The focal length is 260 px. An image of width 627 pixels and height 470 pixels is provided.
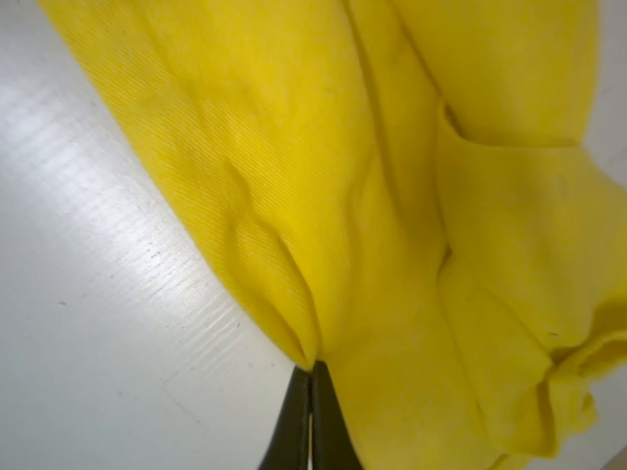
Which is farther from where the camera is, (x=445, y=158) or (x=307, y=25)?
(x=445, y=158)

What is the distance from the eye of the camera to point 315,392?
7.7cm

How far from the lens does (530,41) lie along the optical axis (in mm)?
99

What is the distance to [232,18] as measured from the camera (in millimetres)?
99

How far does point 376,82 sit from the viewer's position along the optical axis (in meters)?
0.12

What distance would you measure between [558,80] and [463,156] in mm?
42

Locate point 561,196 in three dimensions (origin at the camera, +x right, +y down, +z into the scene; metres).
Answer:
(0.110, -0.016, 0.120)

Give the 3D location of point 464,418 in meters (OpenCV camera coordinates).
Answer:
(0.104, 0.119, 0.187)

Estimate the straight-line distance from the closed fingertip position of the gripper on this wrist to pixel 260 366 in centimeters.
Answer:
6.4

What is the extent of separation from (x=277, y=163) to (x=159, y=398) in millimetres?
130

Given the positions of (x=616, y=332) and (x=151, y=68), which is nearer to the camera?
(x=151, y=68)

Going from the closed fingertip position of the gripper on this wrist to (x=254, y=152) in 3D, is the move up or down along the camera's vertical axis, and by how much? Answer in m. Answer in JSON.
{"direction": "up", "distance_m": 0.082}

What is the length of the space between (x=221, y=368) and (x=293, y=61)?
145 mm

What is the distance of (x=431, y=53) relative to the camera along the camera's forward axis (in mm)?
112

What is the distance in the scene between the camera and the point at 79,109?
0.333ft

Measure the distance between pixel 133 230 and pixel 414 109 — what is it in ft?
0.47

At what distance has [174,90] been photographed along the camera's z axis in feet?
0.34

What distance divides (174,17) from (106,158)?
5.9cm

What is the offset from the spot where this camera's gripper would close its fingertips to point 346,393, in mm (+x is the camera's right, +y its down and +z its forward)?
(22, 40, 64)

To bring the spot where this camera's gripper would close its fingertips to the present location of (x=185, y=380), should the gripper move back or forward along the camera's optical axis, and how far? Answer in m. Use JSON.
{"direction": "forward", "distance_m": 0.044}

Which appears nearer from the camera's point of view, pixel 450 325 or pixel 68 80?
pixel 68 80

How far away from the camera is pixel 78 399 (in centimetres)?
12.8

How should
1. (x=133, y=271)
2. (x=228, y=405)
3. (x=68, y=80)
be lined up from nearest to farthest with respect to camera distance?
(x=68, y=80) → (x=133, y=271) → (x=228, y=405)

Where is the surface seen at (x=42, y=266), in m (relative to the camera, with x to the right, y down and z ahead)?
(-0.117, 0.013, 0.111)

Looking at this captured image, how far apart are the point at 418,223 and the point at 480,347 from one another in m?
0.09

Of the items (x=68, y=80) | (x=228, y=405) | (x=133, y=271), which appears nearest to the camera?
(x=68, y=80)

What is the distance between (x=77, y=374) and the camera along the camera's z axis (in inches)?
4.93
